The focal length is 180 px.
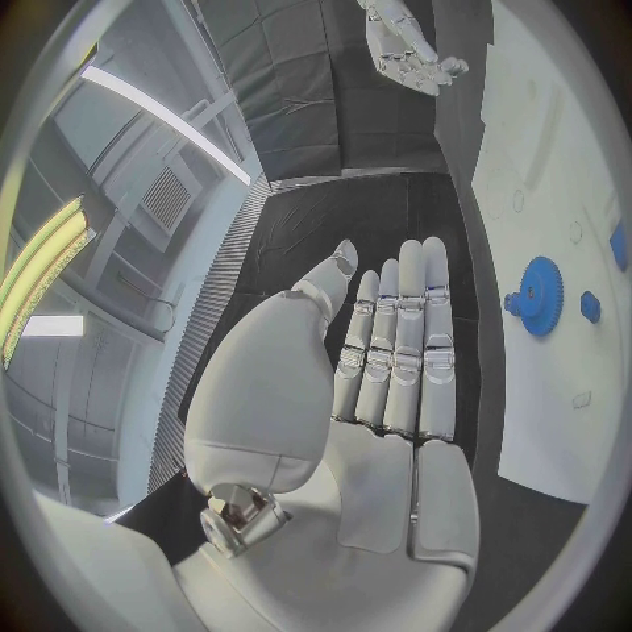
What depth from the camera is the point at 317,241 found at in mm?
972

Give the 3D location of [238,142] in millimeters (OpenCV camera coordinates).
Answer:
(-1203, -2079, 2024)

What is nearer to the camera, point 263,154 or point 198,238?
point 263,154

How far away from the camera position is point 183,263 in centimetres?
146.9

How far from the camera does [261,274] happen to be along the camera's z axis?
107.9 centimetres

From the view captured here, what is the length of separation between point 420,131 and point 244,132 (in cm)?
241.2

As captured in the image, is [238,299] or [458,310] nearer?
[458,310]

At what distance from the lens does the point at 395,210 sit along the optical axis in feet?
2.75

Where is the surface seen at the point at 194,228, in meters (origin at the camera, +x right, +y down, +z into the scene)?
(-1.397, -0.796, 1.614)

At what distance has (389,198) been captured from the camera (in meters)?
0.88

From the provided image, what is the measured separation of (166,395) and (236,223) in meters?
1.29

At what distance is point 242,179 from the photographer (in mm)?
1703

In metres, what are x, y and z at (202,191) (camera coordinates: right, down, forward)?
(-1.487, -1.276, 1.765)

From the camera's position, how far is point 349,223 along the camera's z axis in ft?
3.04

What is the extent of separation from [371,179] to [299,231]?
0.53 meters

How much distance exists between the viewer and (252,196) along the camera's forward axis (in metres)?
1.52

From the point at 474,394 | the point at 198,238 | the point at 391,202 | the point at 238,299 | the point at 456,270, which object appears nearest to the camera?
the point at 474,394

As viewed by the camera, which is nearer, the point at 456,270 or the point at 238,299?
the point at 456,270

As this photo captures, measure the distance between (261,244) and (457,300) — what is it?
1.19 meters

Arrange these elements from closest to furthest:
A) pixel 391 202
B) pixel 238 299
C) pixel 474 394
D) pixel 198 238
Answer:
1. pixel 474 394
2. pixel 391 202
3. pixel 238 299
4. pixel 198 238

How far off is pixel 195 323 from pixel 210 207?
4.028 feet

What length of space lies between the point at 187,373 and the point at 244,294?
606mm

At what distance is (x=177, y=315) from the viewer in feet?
4.12
